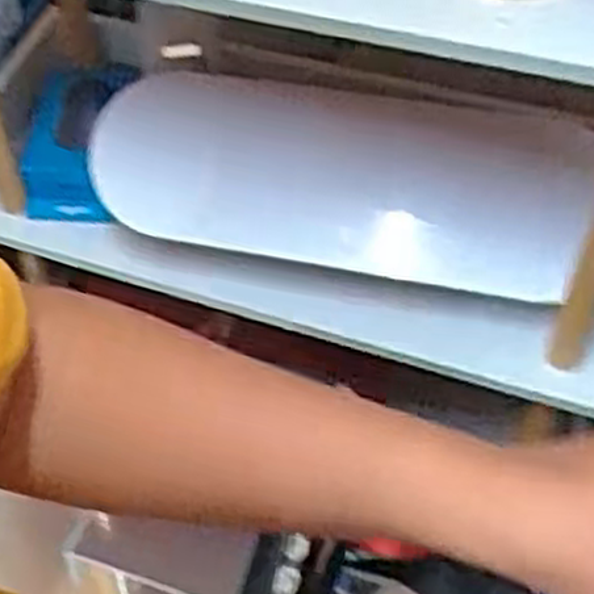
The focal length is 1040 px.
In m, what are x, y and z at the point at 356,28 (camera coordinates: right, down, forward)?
(0.035, -0.158, 0.611)

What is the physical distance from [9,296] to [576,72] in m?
0.358

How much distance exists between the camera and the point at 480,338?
86.1cm

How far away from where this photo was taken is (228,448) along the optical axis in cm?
39.9

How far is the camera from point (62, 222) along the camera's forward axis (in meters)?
0.936

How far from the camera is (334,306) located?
0.867 meters

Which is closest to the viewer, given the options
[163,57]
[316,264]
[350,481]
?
[350,481]

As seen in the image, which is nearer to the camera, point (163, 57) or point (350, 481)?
point (350, 481)

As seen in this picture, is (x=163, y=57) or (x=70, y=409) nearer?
(x=70, y=409)

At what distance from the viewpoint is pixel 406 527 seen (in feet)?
1.263

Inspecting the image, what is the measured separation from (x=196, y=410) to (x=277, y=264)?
0.454m

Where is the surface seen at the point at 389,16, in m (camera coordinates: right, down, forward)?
(0.053, -0.162, 0.603)

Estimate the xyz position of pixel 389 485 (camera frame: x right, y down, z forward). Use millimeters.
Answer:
(33, 68, 382)

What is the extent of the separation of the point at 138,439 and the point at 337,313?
47.8cm

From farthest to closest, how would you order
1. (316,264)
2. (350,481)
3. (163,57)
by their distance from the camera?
(163,57)
(316,264)
(350,481)

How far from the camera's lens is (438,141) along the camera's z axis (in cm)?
90.2

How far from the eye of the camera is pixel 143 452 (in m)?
0.405

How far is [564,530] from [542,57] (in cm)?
30.4

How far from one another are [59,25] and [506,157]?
48.8 centimetres

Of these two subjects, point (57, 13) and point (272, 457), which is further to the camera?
point (57, 13)

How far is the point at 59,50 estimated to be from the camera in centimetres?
108.3

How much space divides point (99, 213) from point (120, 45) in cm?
22.5

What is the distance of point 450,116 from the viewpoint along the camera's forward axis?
89.9 cm
